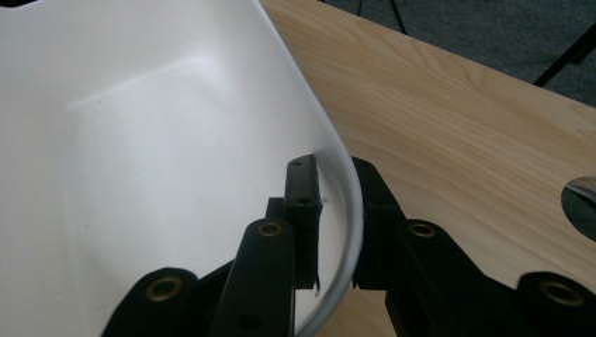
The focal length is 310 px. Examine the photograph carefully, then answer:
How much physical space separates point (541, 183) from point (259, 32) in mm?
222

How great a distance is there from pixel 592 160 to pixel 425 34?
1019mm

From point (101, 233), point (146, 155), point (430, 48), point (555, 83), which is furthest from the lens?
point (555, 83)

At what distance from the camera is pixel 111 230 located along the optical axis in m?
0.220

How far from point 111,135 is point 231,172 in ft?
0.360

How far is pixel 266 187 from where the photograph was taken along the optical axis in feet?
0.707

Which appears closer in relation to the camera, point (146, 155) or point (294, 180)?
point (294, 180)

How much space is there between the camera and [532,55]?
3.369 ft

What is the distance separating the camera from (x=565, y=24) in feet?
3.522

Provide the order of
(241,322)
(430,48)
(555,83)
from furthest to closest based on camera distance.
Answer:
(555,83), (430,48), (241,322)

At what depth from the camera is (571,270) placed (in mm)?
195

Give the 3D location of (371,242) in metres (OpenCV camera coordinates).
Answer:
(0.019, 0.019, 0.077)

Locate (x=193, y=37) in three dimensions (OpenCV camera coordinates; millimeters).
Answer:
(-85, -107, 249)

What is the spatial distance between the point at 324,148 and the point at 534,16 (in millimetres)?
1418

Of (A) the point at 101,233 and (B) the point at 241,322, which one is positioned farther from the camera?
(A) the point at 101,233

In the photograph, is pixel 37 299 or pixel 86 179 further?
pixel 86 179

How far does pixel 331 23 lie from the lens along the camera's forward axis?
300mm

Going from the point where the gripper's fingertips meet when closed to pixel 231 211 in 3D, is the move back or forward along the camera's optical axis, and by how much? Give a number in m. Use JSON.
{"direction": "forward", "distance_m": 0.103}

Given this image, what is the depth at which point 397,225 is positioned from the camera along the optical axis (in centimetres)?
7.3

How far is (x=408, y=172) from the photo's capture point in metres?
0.230

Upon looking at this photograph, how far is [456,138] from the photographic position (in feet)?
0.786

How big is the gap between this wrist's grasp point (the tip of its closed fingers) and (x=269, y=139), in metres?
0.114

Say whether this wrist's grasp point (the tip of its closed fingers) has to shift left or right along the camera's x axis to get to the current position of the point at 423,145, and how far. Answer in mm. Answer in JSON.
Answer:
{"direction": "right", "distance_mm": 90}

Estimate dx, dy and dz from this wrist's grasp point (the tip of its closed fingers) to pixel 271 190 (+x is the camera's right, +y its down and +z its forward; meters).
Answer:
(-0.027, 0.009, 0.101)

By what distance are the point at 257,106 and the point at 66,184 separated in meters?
0.159

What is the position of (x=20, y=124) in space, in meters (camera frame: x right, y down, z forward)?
(-0.201, -0.032, 0.220)
